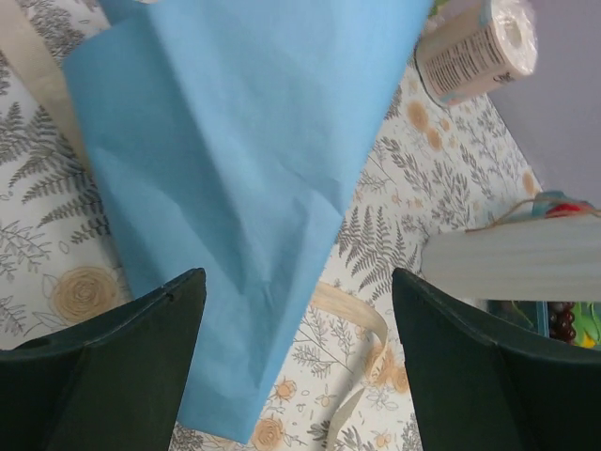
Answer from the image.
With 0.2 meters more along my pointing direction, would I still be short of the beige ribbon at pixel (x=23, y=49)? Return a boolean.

false

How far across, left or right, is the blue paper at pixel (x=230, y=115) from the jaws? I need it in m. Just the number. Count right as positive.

-0.038

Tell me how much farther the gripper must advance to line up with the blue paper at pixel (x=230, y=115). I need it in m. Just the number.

0.098

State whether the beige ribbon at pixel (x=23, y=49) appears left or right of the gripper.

left

